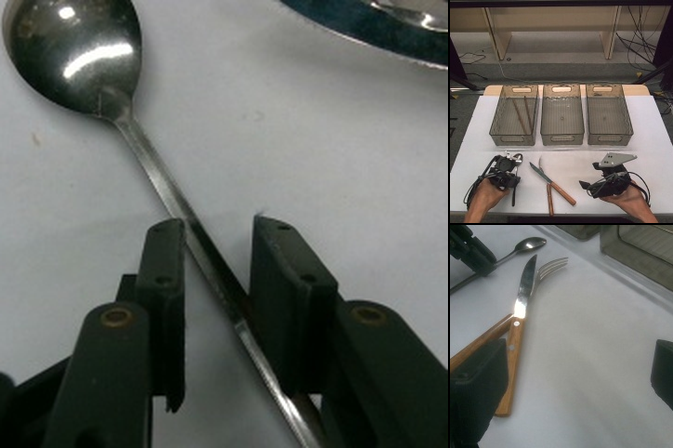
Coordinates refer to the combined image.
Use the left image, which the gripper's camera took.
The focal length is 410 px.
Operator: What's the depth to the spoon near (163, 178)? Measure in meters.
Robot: ~0.110 m
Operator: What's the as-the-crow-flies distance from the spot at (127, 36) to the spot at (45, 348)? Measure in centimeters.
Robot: ~8.8 cm
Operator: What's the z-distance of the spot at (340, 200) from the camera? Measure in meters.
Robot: ~0.116 m
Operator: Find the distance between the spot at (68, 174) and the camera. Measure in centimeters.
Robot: ~10.8 cm
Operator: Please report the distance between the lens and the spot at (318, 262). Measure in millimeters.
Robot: ~78 mm
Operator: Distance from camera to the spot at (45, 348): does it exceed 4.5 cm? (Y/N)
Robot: Y
